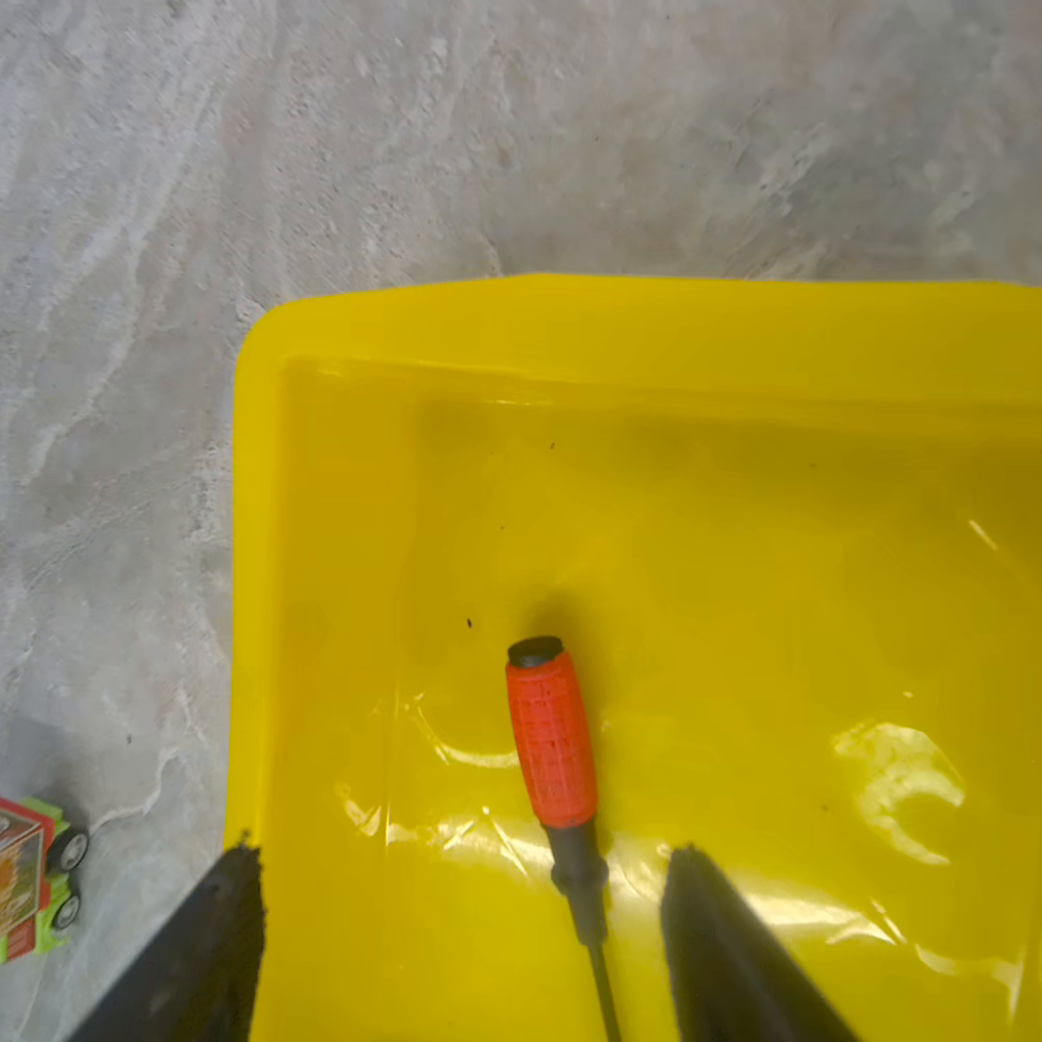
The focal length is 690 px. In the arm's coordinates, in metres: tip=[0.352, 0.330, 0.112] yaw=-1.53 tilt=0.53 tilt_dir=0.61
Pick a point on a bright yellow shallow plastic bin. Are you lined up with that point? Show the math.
Bright yellow shallow plastic bin: pixel (1008, 585)
Going straight down, the gripper lands at: (557, 700)
Error right in the picture ≈ 0.100 m
Error up in the picture ≈ 0.029 m
Picture right, in the arm's axes = (cos(yaw), sin(yaw)) = (cos(-1.53), sin(-1.53)) = (0.041, -0.999)
Picture up, in the arm's axes = (-sin(yaw), cos(yaw)) = (0.999, 0.041)
Move = error right × picture right + error up × picture up = 0.100 × (0.041, -0.999) + 0.029 × (0.999, 0.041) = (0.033, -0.099) m
Target = tip + move = (0.352, 0.330) + (0.033, -0.099) = (0.385, 0.231) m
Distance to move = √(0.033² + (-0.099)²) = 0.104 m
Lined up (within 0.02 m)? 0.104 ≥ 0.02, so no
